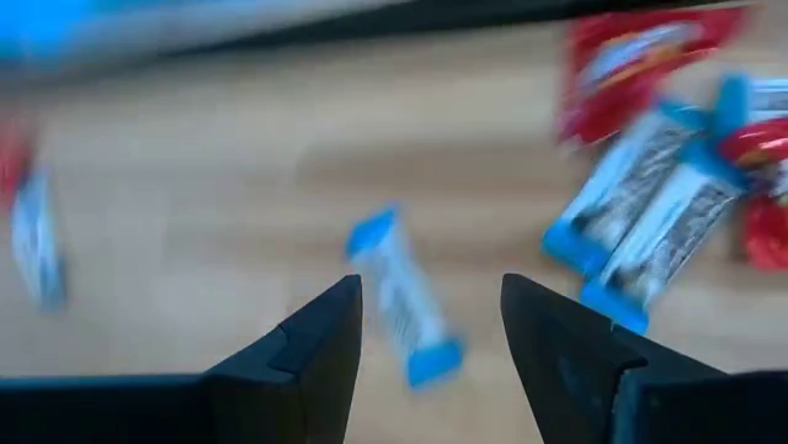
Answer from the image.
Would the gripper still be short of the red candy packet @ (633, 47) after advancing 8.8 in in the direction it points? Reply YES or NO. NO.
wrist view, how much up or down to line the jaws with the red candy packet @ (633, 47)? 2.7 in up.
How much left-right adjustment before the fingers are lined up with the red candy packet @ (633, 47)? 4.1 in to the right.
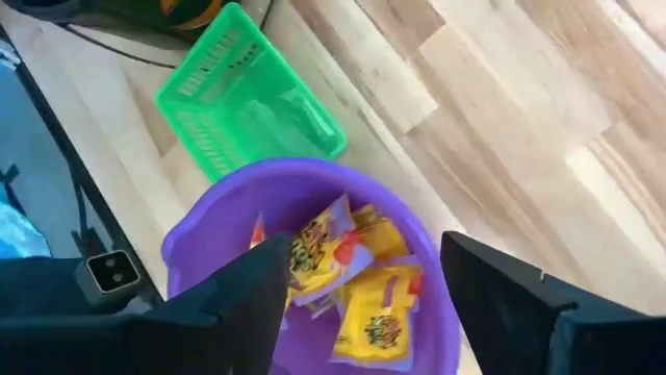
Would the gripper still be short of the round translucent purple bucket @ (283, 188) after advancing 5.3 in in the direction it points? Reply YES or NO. NO.
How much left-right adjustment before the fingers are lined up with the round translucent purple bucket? 1.7 in to the left.
